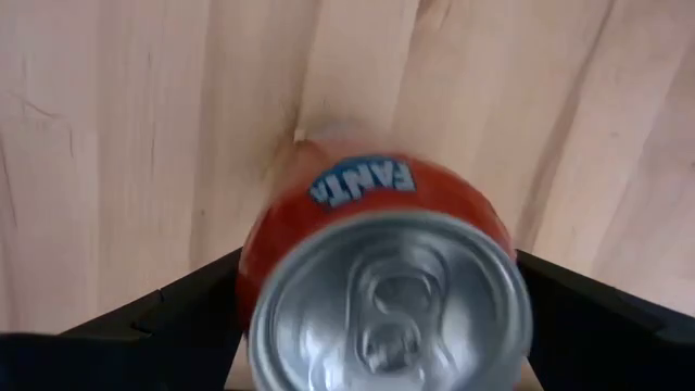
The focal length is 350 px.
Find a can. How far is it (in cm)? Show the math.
Pixel: (389, 308)
Edges: (240, 264), (513, 264)
Apparent span = 513 - 240 = 273 px
Real span ~ 5.8 cm
Distance = focal length * real span / apparent span = 350 * 5.8 / 273 = 7.4 cm
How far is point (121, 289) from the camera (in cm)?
19.0
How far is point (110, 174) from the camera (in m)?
0.171
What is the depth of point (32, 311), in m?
0.190
